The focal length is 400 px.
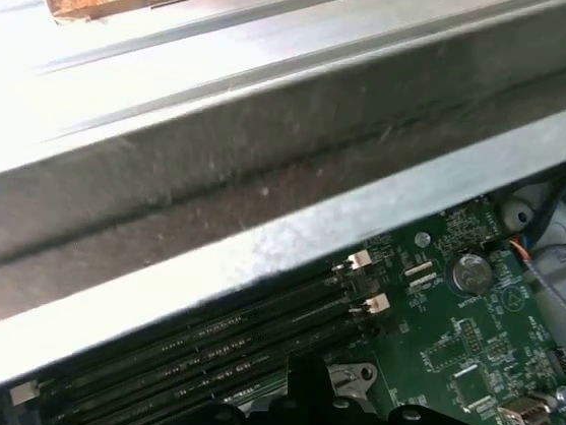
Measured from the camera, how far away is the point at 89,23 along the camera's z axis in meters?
0.217

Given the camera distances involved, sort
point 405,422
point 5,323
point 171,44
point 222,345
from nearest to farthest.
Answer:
1. point 5,323
2. point 405,422
3. point 222,345
4. point 171,44

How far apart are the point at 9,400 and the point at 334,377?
0.425 ft

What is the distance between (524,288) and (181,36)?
22.6 centimetres

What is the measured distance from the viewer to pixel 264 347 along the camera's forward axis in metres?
0.178

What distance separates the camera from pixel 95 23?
218 millimetres

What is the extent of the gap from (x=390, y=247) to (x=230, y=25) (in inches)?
5.92

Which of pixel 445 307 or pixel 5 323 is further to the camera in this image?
pixel 445 307

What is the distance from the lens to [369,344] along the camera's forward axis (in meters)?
0.186

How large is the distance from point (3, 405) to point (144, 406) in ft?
0.186

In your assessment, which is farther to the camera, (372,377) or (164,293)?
(372,377)

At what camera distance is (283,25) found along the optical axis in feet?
0.752

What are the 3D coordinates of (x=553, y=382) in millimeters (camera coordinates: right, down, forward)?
(133, 83, 194)

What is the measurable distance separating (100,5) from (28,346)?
0.234 m

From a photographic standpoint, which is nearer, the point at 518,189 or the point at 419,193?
the point at 419,193

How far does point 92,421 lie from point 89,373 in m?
0.019

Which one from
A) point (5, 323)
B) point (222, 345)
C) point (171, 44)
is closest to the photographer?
point (5, 323)

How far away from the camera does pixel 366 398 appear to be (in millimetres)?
178

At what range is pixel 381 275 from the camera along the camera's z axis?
0.638 feet

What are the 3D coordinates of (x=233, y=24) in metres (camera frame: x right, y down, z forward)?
(-0.028, -0.106, 0.226)

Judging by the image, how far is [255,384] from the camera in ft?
0.574

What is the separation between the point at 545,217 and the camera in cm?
22.5

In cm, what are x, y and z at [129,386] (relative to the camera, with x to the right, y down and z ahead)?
(-6.5, 7.4, 16.9)
